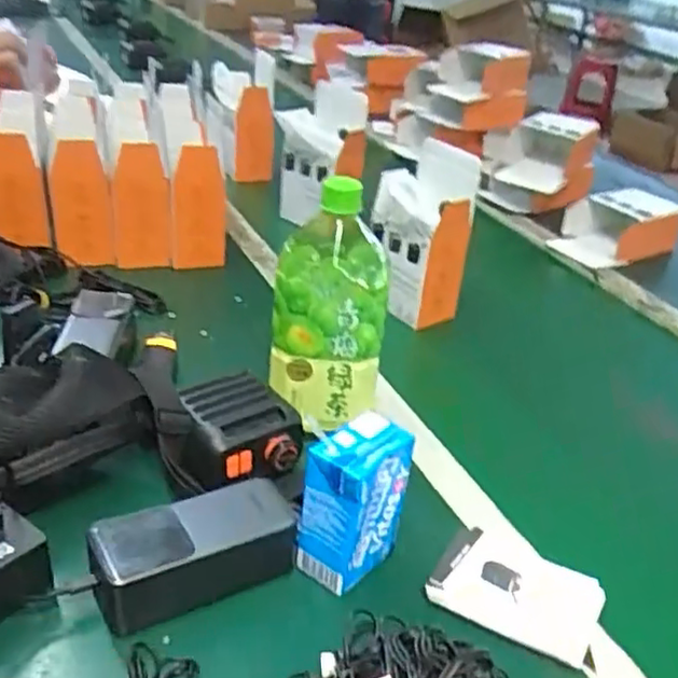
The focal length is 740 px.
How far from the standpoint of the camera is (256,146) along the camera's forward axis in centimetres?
111.5

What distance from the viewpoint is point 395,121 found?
1384 millimetres

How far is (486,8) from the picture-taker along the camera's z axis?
2.308m

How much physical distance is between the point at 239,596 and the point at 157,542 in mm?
74

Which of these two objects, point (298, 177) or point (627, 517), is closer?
point (627, 517)

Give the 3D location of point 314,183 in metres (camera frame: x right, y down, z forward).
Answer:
(-0.034, -0.209, 1.021)

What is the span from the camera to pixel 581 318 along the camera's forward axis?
39.80 inches

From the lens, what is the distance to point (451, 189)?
0.779m

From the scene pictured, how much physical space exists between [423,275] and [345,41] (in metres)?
0.887

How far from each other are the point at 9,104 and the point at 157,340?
369mm

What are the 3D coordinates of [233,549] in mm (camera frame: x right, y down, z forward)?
(-68, 134, 463)

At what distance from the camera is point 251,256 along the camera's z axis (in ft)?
3.174

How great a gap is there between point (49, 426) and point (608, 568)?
26.94 inches

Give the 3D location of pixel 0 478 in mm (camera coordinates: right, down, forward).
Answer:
(-225, 93, 486)

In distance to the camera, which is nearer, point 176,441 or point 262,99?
point 176,441

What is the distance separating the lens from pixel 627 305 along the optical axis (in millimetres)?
935

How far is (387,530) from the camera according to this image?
1.667 feet

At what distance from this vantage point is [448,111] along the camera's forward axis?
1262 millimetres

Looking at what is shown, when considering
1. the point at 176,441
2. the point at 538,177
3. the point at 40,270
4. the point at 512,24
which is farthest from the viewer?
the point at 512,24

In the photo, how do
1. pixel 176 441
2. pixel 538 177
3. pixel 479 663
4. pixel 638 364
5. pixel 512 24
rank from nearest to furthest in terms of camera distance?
pixel 479 663 → pixel 176 441 → pixel 638 364 → pixel 538 177 → pixel 512 24

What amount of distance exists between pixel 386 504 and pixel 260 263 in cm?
52.7

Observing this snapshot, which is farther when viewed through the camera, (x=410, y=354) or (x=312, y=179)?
(x=312, y=179)

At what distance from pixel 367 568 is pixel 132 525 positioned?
0.164m
